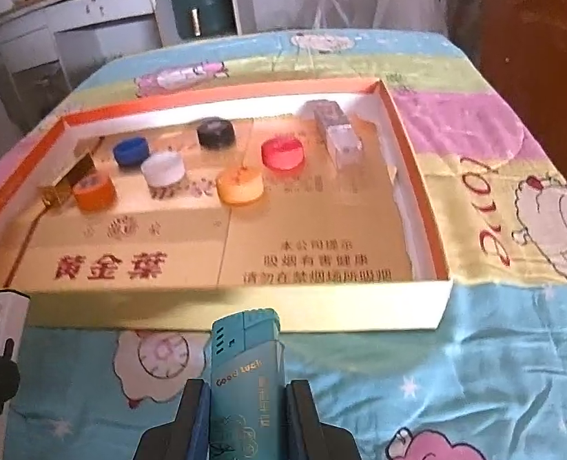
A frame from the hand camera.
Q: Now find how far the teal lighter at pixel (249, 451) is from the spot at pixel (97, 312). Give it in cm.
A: 12.9
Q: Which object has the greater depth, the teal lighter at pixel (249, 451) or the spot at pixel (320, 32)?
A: spot at pixel (320, 32)
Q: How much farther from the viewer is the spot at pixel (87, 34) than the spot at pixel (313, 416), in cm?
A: 167.2
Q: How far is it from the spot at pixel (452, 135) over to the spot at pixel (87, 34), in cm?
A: 200.3
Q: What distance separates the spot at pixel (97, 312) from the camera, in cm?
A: 19.6
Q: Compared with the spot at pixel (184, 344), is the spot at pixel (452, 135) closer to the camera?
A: No.
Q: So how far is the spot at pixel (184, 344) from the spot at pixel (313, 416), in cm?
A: 11.6
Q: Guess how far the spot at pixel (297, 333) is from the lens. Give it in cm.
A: 19.4
